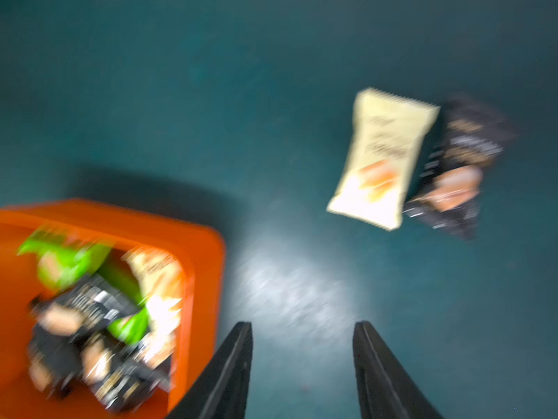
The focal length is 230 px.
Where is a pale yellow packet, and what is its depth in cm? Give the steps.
Position in the image: (393, 121)
Endpoints: (350, 148), (414, 168)
Apparent span = √((414 − 350)² + (168 − 148)²) = 67 px
Real span ≈ 5.1 cm
Distance from the camera = focal length × real span / apparent span = 230 × 5.1 / 67 = 17.5 cm
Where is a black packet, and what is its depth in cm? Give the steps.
Position in the image: (53, 354)
Endpoints: (28, 354), (80, 376)
Apparent span = √((80 − 28)² + (376 − 354)²) = 56 px
Real span ≈ 5.3 cm
Distance from the camera = focal length × real span / apparent span = 230 × 5.3 / 56 = 21.8 cm
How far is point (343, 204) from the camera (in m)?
0.20
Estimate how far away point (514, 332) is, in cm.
19.6
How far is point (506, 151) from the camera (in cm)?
18.2
